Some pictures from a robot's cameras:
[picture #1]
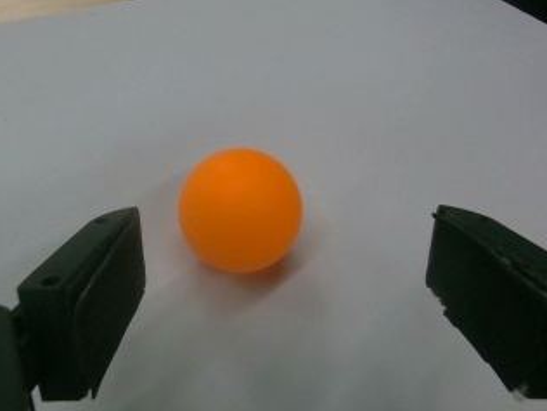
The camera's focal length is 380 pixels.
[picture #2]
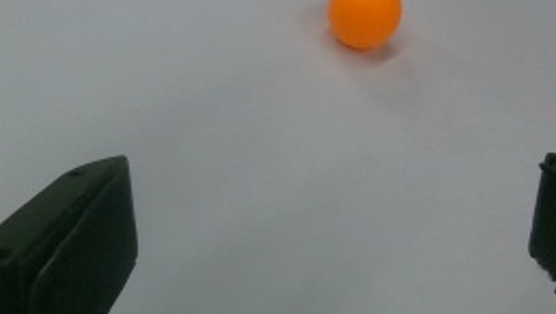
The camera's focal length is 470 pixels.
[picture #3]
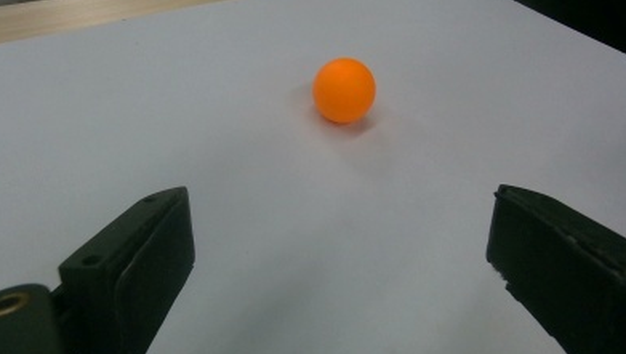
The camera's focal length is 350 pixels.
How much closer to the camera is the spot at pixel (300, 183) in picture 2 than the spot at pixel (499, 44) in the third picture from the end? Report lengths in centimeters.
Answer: 7.2 cm
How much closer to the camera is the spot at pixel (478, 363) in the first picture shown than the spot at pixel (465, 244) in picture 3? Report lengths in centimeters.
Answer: 5.6 cm
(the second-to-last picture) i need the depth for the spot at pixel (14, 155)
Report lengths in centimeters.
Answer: 19.6 cm
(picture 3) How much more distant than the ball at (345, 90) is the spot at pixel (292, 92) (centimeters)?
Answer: 3.9 cm
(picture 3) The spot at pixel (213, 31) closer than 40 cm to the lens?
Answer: yes
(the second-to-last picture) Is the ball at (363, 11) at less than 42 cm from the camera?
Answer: yes
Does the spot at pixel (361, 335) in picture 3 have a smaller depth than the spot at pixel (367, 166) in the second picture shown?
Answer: yes
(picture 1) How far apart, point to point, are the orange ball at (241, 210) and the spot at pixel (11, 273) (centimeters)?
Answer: 7.8 cm
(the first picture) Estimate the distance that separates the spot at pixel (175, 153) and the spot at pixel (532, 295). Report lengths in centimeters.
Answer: 13.0 cm
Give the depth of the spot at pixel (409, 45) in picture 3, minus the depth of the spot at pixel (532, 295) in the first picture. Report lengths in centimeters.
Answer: 24.5 cm
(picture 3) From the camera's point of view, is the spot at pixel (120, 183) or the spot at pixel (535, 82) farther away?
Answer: the spot at pixel (535, 82)
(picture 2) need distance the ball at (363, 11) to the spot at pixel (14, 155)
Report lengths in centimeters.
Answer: 17.6 cm
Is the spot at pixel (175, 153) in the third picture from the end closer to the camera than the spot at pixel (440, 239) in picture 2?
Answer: yes
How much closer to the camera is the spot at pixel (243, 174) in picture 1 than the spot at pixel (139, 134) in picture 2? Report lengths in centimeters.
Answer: 10.2 cm
